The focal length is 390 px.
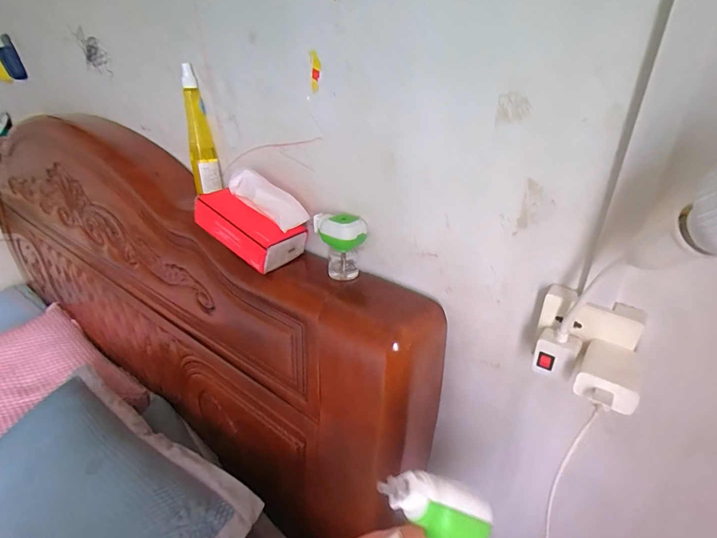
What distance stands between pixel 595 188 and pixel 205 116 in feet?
2.007

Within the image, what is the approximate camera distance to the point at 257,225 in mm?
576

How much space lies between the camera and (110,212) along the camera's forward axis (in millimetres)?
887

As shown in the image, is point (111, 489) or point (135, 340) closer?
point (111, 489)

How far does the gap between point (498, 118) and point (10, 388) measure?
1444 millimetres

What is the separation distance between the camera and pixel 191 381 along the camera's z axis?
846 mm

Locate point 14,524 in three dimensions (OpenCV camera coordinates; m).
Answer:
(-0.626, 0.465, 0.697)

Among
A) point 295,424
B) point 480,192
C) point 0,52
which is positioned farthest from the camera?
point 0,52

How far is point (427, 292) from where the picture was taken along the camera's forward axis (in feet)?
1.723

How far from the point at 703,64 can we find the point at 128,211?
0.894 m

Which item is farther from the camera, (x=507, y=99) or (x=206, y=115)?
(x=206, y=115)

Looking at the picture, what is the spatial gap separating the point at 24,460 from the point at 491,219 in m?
1.042

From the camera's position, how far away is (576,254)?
0.378m

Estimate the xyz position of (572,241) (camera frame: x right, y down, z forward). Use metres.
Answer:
(0.207, -0.026, 0.376)

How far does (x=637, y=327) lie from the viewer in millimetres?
353

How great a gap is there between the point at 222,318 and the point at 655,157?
681 mm

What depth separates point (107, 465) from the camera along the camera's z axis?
73.4cm

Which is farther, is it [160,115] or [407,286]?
[160,115]

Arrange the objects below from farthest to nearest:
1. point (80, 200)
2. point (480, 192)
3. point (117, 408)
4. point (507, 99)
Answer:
1. point (80, 200)
2. point (117, 408)
3. point (480, 192)
4. point (507, 99)

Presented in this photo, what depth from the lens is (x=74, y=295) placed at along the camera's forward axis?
132.0 cm

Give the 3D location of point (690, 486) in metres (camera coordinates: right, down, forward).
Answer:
(0.364, 0.238, 0.419)

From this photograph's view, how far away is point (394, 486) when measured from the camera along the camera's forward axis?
0.930 ft

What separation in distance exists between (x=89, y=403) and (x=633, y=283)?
1.088m
